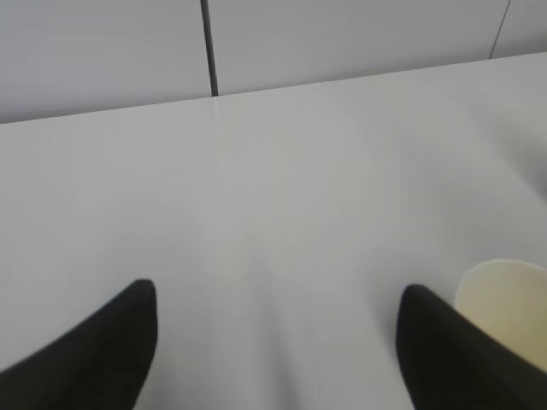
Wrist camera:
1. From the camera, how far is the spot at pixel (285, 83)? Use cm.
Estimated at 52.8 cm.
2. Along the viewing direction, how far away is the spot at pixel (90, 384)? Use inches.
Maybe 3.1 in.
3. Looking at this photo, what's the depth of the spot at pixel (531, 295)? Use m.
Maybe 0.219 m.
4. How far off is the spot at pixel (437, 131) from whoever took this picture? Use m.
Approximately 0.456 m.
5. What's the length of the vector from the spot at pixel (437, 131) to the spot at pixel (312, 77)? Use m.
I'd say 0.169 m.
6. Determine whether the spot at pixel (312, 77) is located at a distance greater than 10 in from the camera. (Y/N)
Y
